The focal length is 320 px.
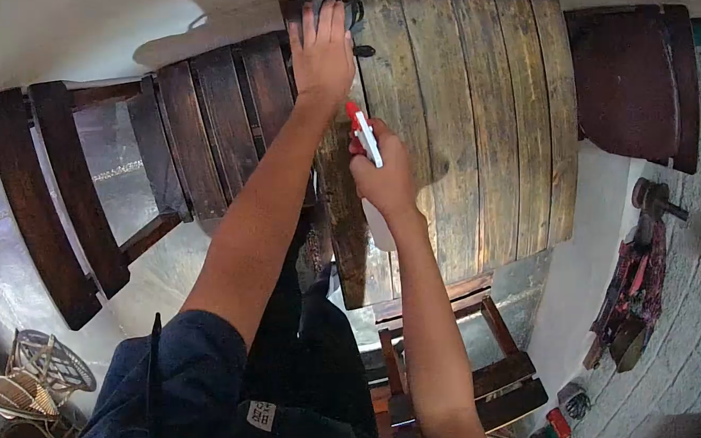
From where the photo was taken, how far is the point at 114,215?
1.163 meters

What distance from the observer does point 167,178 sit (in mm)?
795

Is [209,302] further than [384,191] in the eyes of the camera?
No

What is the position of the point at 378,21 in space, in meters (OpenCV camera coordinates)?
(0.057, -0.317, 0.457)

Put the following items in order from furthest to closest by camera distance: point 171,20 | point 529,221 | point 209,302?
1. point 529,221
2. point 171,20
3. point 209,302

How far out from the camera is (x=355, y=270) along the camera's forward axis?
624 millimetres

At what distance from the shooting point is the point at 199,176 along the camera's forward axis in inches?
31.42

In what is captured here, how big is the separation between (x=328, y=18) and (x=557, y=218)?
0.672 metres

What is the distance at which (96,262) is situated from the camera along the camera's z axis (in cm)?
49.8

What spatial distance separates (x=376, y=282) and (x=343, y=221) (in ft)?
0.501

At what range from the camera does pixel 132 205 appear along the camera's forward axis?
117.0 cm

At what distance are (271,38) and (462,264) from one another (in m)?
0.684

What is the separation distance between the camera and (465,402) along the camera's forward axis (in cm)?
30.2

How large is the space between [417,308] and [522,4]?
0.598 m

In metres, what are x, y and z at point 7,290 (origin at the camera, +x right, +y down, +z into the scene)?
(-2.374, 0.620, 1.264)

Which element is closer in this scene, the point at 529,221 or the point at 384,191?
the point at 384,191

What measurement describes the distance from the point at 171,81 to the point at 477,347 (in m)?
2.064

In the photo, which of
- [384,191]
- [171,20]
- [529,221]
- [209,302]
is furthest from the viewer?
[529,221]

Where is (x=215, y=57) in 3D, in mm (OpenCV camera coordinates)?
(-323, -399, 676)

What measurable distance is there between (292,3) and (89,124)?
3.722 feet

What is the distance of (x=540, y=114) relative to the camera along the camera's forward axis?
0.567m

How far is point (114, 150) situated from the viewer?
3.479ft
